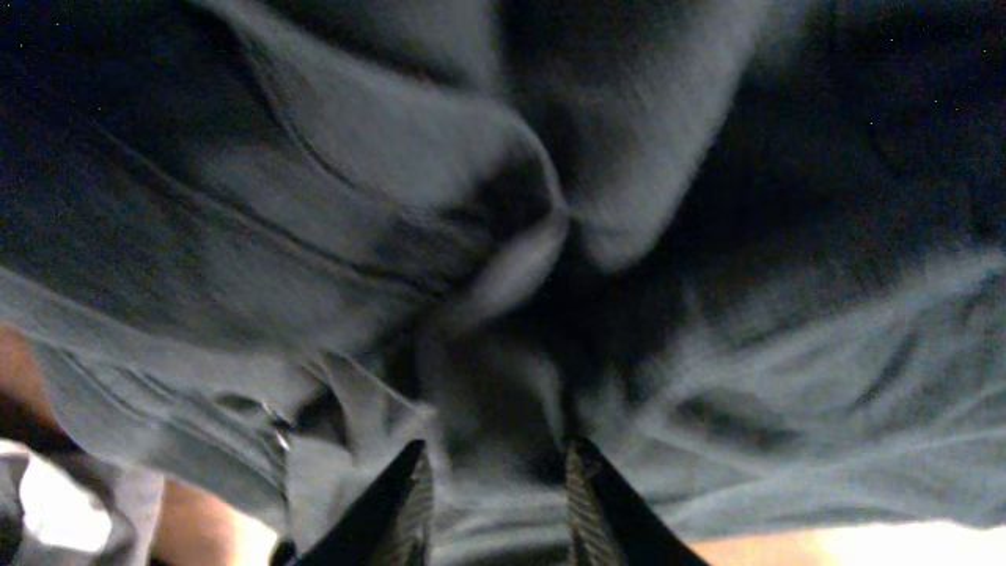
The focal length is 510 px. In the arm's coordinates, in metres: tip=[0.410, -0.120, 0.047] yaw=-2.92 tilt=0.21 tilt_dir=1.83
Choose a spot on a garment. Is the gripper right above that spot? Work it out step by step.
Garment: at (491, 228)
Spot straight below the gripper: (500, 343)
Error right in the picture ≈ -0.002 m
Error up in the picture ≈ 0.028 m
Picture right, in the arm's axes = (cos(yaw), sin(yaw)) = (cos(-2.92), sin(-2.92)) = (-0.976, -0.220)
Picture up, in the arm's axes = (-sin(yaw), cos(yaw)) = (0.220, -0.976)
Move = error right × picture right + error up × picture up = -0.002 × (-0.976, -0.220) + 0.028 × (0.220, -0.976) = (0.008, -0.027) m
Target = tip + move = (0.410, -0.120) + (0.008, -0.027) = (0.418, -0.147) m
Distance to move = √(0.008² + (-0.027)²) = 0.028 m
Lined up (within 0.02 m)? 0.028 ≥ 0.02, so no
